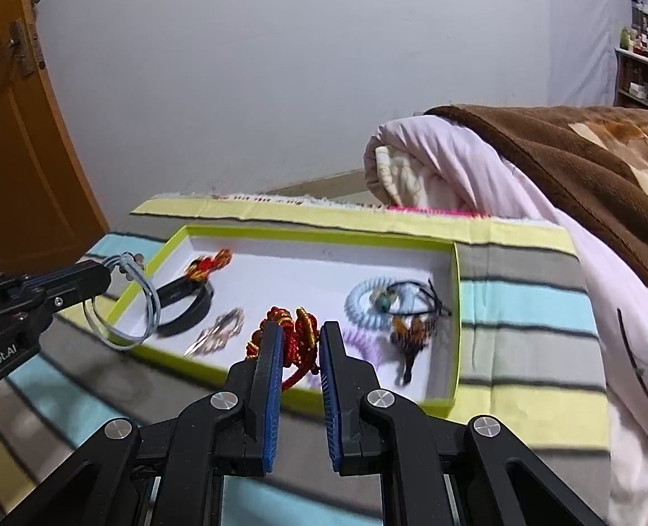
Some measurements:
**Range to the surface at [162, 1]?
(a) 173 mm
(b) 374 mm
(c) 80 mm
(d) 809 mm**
(d)

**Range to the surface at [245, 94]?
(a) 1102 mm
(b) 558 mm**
(a)

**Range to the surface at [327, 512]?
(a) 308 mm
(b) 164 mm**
(b)

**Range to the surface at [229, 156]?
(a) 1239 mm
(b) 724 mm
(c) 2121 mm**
(a)

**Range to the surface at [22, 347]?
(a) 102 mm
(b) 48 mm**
(a)

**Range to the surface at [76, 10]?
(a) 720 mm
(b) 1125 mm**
(a)

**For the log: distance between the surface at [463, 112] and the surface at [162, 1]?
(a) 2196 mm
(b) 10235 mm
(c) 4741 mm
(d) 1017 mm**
(d)

